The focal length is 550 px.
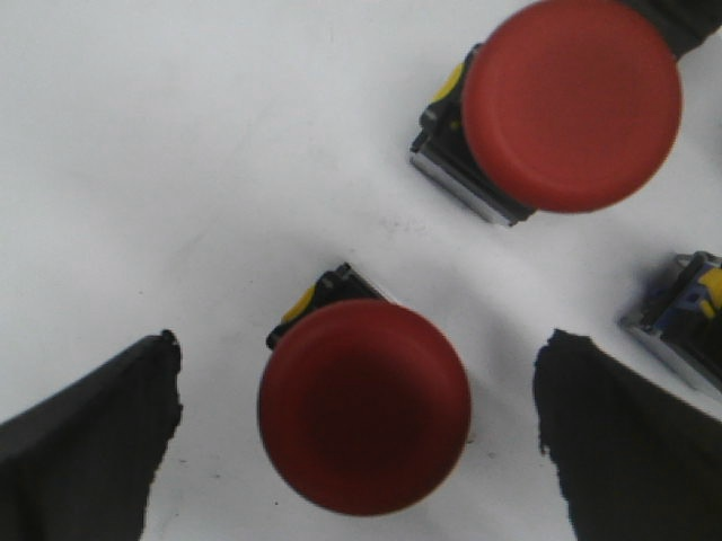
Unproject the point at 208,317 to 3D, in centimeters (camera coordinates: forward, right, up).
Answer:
(17.3, -4.8, -2.2)

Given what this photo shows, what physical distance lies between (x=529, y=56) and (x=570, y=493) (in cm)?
8.0

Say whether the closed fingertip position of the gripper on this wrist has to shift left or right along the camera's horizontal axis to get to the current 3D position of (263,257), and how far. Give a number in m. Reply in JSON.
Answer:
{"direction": "left", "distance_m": 0.030}

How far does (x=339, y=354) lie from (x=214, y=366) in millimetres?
88

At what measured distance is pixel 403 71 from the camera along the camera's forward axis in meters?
0.17

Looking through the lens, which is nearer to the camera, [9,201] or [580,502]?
[580,502]

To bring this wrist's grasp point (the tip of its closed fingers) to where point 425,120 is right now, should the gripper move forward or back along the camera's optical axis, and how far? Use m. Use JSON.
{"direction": "forward", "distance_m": 0.019}

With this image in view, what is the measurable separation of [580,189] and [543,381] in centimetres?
4.3

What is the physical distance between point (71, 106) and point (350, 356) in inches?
5.05

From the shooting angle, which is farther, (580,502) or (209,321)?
(209,321)

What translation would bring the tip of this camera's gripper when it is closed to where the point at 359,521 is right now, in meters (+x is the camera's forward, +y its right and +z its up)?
(0.060, -0.001, -0.053)

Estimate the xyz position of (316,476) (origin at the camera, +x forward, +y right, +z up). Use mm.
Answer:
(98, -8, -40)

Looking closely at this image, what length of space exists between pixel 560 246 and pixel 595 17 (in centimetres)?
9.0

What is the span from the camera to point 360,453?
0.10 meters

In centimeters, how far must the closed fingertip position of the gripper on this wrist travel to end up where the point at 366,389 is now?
2.0

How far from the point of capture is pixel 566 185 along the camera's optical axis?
98mm

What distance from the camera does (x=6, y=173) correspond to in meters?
0.17

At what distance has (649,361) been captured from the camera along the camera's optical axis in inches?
7.01

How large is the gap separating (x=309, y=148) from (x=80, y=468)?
0.378 feet

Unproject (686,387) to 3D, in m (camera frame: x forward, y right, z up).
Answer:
(0.180, 0.104, -0.045)

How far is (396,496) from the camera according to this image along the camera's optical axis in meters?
0.10

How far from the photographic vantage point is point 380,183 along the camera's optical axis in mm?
173

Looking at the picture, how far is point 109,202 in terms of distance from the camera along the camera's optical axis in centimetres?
17.1

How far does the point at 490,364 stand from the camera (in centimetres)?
17.6

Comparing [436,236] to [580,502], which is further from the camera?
[436,236]
